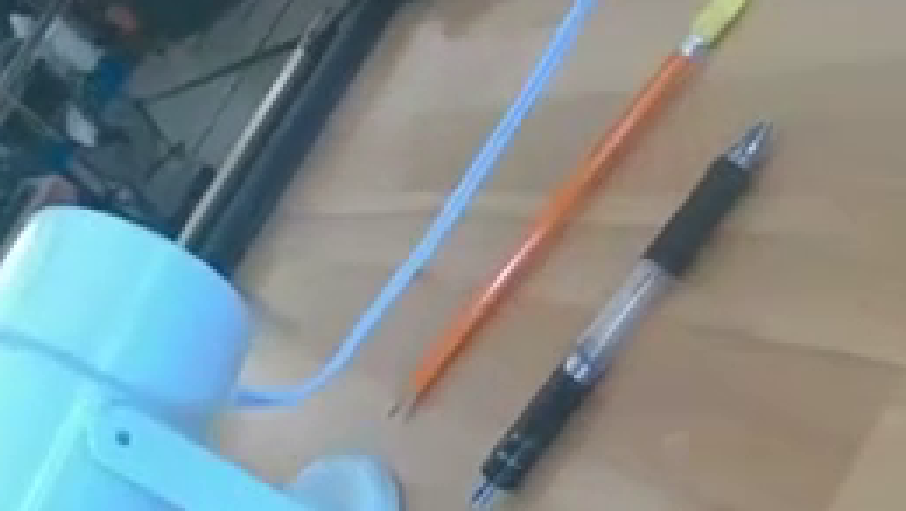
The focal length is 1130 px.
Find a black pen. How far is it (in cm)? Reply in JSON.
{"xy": [676, 246], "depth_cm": 34.5}
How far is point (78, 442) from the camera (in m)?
0.34
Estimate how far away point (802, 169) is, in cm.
32.6
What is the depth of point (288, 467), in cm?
51.0
